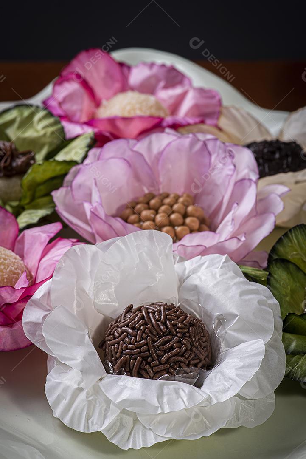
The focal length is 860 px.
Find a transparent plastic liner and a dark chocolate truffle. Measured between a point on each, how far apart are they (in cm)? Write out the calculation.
Transparent plastic liner: pixel (214, 342), depth ≈ 26.0 cm
Dark chocolate truffle: pixel (155, 341), depth ≈ 25.0 cm
Offset across the image ≈ 1.8 cm
Depth offset = 26.0 - 25.0 = 1.0 cm
Total distance = √(offset across the image² + depth offset²) = √(1.8² + 1.0²) = 2.1 cm
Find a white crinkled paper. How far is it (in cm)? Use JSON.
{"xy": [151, 400], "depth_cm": 23.2}
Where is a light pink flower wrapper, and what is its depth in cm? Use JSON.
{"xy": [180, 176], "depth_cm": 32.7}
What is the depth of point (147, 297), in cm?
26.7
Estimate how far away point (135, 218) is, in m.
0.314
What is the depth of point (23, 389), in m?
0.264
